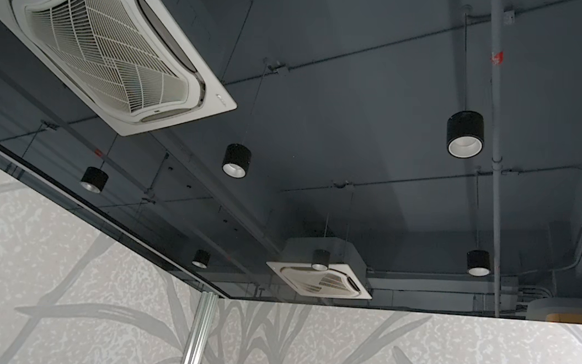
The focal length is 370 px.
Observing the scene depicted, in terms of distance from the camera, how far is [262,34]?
2.789m

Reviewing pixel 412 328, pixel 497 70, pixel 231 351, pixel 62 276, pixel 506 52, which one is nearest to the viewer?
pixel 62 276

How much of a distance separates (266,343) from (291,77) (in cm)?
245.2

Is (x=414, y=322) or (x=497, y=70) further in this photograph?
(x=497, y=70)

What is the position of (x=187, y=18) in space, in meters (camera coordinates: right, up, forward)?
(-0.502, 0.735, 1.933)

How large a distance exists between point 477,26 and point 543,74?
1.939 feet

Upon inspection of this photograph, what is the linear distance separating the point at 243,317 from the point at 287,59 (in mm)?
2332

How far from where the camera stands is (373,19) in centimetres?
249.8

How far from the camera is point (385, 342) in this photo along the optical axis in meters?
0.703

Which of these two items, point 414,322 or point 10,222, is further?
point 414,322

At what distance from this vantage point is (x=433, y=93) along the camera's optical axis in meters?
2.824

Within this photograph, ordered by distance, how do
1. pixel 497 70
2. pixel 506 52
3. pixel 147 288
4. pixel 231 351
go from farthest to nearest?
pixel 506 52 → pixel 497 70 → pixel 231 351 → pixel 147 288

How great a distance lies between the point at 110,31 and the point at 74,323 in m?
1.602

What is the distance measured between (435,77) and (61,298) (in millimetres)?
2672

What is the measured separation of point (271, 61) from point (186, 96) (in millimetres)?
1004

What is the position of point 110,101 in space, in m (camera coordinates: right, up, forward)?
(-1.053, 0.425, 2.287)

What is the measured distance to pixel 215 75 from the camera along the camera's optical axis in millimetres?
1994

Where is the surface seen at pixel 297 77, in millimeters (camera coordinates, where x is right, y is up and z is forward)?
(56, 747, 2998)

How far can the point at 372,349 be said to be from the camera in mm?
705

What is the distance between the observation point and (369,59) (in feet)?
8.960

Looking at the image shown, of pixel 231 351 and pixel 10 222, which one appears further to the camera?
pixel 231 351

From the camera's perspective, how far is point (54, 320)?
2.038ft

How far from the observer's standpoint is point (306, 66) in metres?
2.893
